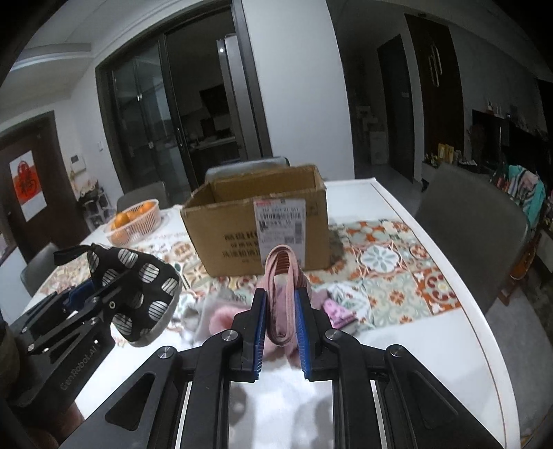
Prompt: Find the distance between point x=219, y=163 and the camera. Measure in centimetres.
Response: 335.2 cm

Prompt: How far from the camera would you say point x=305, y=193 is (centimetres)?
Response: 28.4 cm

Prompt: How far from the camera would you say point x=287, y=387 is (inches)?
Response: 8.0 in

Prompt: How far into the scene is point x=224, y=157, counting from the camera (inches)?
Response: 129.8 in

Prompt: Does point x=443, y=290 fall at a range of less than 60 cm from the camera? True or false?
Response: true

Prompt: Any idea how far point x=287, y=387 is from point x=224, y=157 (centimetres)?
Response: 356.8 cm

